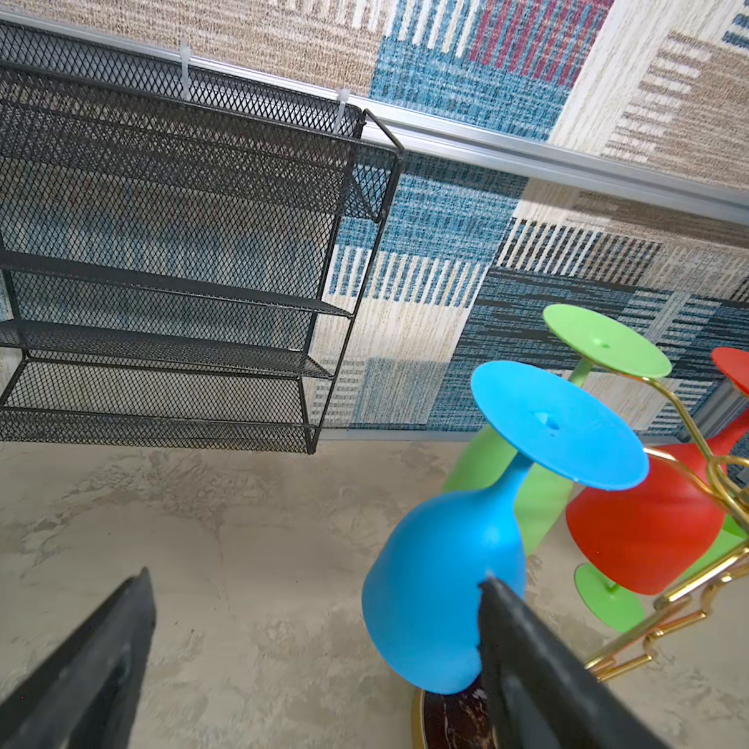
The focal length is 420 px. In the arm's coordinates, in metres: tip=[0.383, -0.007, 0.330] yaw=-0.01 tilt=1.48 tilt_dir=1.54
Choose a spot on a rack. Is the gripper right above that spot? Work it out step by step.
Rack: pixel (190, 347)
Going straight down, the gripper lands: below the picture
Error right in the picture: about -0.108 m
Error up in the picture: about 0.375 m
Picture right, in the arm's axes = (cos(yaw), sin(yaw)) = (cos(-0.01), sin(-0.01)) = (1.000, -0.010)
Picture up, in the arm's axes = (-sin(yaw), cos(yaw)) = (0.010, 1.000)
Move = error right * picture right + error up * picture up = -0.108 * (1.000, -0.010) + 0.375 * (0.010, 1.000) = (-0.104, 0.376) m
Target = tip + move = (0.383, -0.007) + (-0.104, 0.376) = (0.279, 0.369) m
Length of the move = sqrt((-0.104)^2 + 0.376^2) = 0.390 m
Lined up (within 0.02 m)? 0.390 >= 0.02, so no
